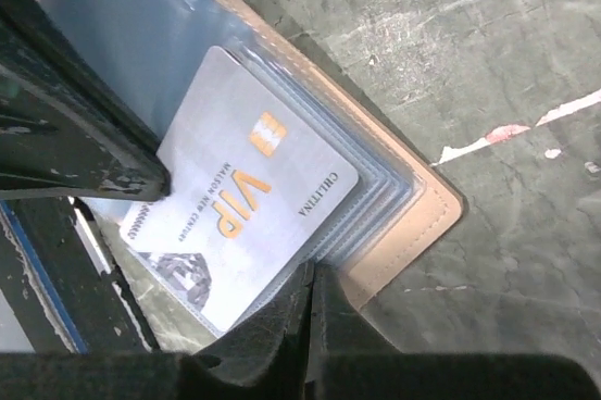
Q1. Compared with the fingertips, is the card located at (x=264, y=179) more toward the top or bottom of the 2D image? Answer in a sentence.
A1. The card located at (x=264, y=179) is closer to the top edge than the fingertips.

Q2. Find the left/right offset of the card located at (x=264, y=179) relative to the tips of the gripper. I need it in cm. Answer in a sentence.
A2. Compared with the fingertips, the card located at (x=264, y=179) sits off to the side by 1.5 centimeters left.

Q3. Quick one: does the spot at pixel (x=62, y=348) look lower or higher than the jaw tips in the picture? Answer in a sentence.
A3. In the picture, the spot at pixel (x=62, y=348) appears lower than the jaw tips.

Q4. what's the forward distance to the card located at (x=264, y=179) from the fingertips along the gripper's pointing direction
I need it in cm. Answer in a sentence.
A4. The forward offset of the card located at (x=264, y=179) from the gripper's fingertips along the gripper's pointing direction is 1.7 centimeters.

